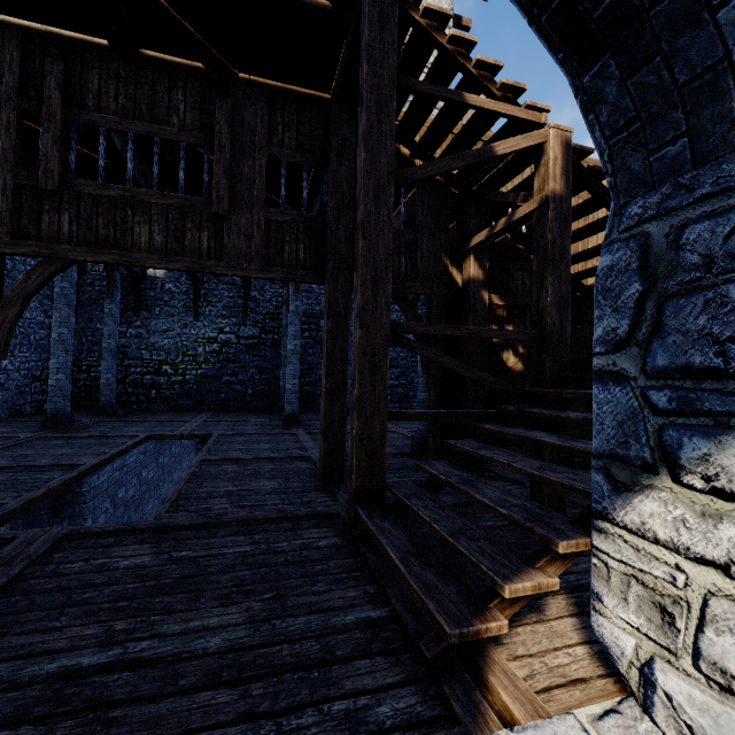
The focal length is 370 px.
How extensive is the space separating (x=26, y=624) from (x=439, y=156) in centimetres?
676

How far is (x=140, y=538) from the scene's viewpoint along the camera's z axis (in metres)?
3.49

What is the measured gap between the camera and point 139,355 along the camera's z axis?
1543cm

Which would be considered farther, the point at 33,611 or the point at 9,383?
the point at 9,383

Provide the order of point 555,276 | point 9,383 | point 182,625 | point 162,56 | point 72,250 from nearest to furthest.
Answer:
1. point 182,625
2. point 555,276
3. point 72,250
4. point 162,56
5. point 9,383

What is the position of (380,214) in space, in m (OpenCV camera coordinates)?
(0.13, -1.56, 3.74)

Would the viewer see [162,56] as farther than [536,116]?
Yes

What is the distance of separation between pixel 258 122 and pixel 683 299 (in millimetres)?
5901

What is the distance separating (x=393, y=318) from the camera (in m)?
18.5

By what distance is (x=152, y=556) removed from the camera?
10.3 ft

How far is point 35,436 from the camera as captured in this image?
329 inches

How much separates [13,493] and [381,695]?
5354mm

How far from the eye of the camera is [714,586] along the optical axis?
1446mm

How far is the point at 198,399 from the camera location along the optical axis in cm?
1588

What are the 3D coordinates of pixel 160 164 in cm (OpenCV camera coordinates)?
(-440, -430, 780)

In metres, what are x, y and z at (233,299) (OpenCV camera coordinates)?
(-6.01, -3.07, 16.52)

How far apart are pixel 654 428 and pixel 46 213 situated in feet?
21.7

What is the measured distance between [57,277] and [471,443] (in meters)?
11.5

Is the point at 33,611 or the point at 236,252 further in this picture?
the point at 236,252

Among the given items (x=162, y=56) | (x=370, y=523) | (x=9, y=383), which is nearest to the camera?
(x=370, y=523)

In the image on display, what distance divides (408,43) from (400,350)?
47.6ft

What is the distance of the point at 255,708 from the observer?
1745mm

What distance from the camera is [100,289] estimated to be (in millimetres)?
15078
